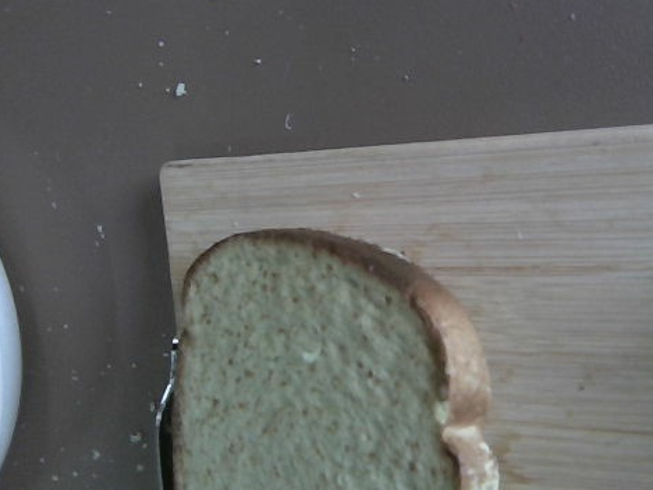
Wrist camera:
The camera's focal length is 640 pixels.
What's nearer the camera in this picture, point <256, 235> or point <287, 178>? point <256, 235>
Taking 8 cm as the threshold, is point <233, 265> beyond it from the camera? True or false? true
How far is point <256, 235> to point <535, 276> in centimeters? approx. 8.2 cm
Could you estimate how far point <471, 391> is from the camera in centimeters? approx. 14.8 cm
